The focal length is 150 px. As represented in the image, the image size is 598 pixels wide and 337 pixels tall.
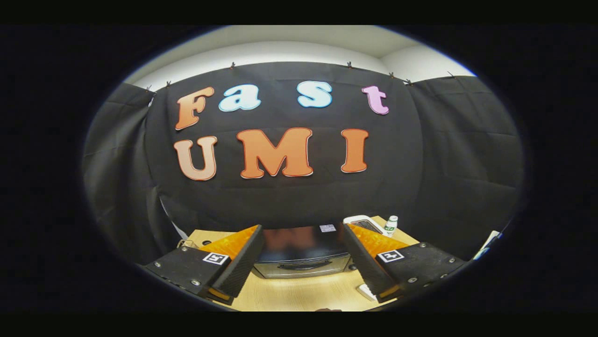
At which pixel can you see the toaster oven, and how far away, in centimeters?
(301, 252), 43.0 centimeters

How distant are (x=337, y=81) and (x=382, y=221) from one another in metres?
0.960

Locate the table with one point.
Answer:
[299,292]

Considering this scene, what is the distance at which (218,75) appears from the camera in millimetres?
583

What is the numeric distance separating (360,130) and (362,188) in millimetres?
364

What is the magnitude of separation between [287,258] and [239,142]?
0.613 meters

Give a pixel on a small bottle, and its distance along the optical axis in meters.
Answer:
[390, 225], 0.567 meters

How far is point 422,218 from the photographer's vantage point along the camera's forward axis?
0.838m

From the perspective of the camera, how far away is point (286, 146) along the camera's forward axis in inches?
28.01

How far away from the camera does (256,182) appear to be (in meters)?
0.744

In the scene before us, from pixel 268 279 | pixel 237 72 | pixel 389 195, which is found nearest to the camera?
pixel 268 279

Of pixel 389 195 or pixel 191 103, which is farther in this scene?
pixel 389 195

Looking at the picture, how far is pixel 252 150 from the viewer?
703 mm

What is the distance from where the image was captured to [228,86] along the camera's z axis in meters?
0.609

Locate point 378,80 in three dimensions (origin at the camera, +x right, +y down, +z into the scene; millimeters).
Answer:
(466, -665, 676)

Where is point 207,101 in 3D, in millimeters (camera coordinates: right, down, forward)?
(-512, -452, 618)

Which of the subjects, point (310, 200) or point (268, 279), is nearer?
point (268, 279)

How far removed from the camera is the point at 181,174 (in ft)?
2.295

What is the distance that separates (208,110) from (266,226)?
0.805 meters

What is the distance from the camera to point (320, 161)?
74.7cm
